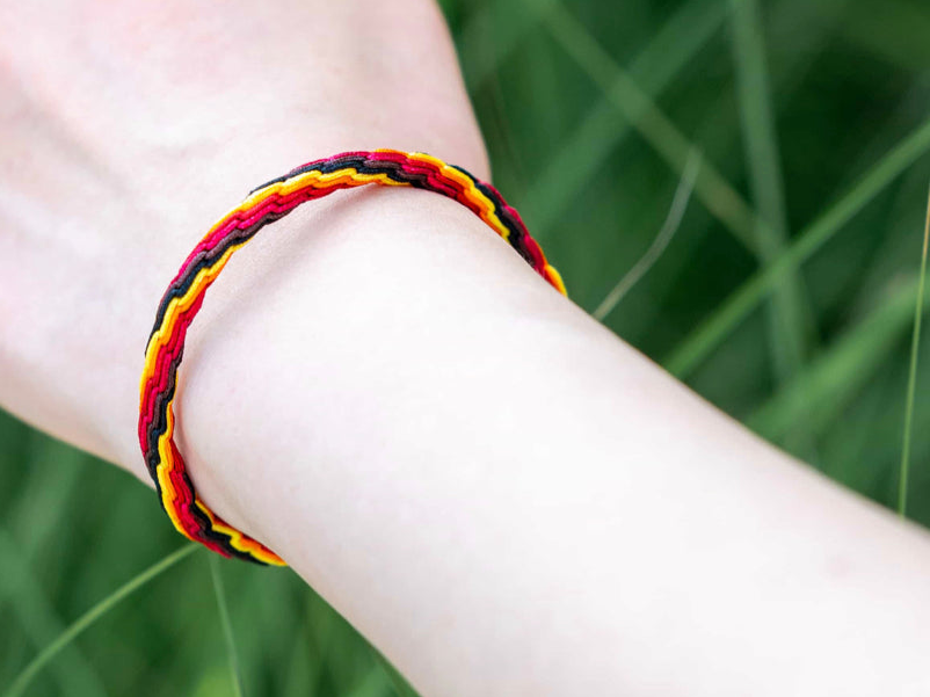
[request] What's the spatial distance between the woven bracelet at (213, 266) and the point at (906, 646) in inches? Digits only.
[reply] 4.2
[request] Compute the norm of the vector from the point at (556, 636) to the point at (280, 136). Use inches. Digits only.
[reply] 4.0
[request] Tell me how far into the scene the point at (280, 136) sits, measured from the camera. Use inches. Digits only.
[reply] 11.7
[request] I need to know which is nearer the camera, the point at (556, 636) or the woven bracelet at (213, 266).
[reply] point at (556, 636)
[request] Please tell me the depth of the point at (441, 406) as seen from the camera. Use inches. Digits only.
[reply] 9.7
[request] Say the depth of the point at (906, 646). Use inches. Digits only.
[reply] 8.5
